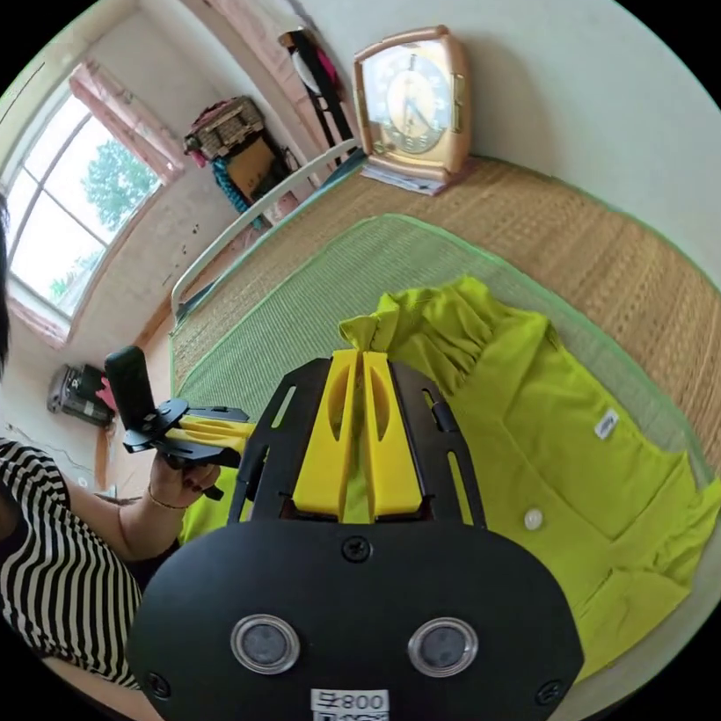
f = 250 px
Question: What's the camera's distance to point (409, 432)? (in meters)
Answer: 0.079 meters.

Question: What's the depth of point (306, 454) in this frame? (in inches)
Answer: 2.8 inches.

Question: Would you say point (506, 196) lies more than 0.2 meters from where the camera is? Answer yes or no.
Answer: Yes.

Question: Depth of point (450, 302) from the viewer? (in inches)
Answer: 10.4 inches.

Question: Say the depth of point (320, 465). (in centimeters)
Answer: 6.8 centimeters.

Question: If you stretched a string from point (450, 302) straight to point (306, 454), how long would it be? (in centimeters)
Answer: 24.6 centimeters.

